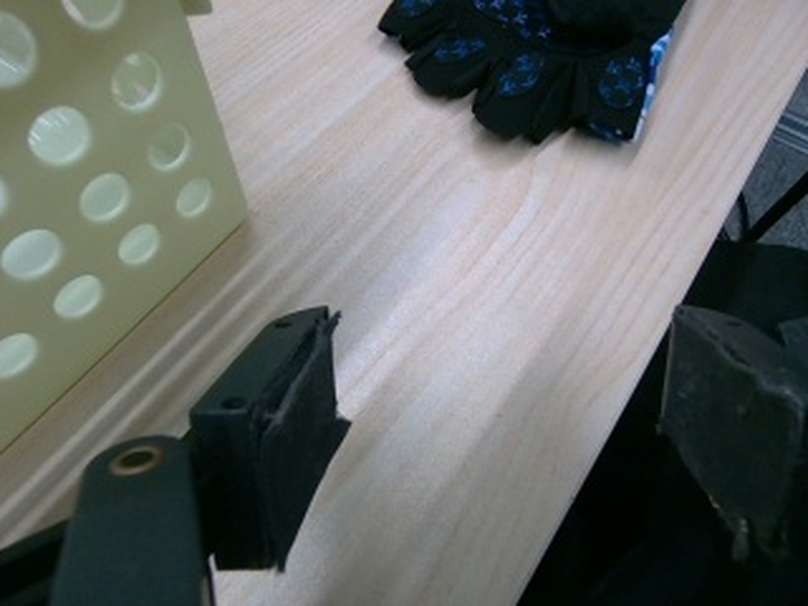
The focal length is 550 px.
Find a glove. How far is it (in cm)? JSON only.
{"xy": [559, 56], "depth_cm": 16.9}
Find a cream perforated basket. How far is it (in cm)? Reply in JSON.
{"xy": [84, 198], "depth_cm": 9.4}
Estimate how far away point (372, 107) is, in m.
0.166
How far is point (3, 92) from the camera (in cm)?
7.4
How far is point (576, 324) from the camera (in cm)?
13.5
